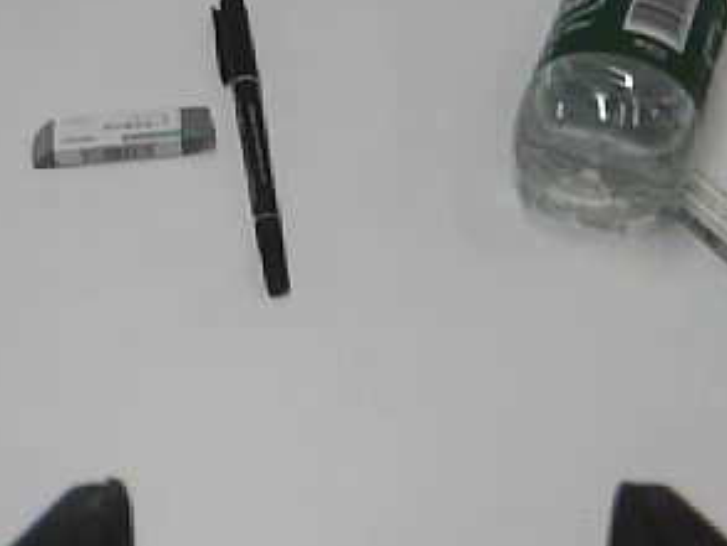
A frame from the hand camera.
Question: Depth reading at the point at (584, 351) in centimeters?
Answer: about 39.5 cm

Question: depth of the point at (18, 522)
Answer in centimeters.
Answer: about 36.4 cm

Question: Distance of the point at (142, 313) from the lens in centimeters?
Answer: about 40.4 cm

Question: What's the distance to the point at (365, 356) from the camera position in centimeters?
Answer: about 39.4 cm

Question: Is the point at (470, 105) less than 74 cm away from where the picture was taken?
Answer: yes

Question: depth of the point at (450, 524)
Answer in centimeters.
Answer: about 36.3 cm

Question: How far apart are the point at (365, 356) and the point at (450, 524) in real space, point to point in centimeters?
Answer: about 6.2 cm

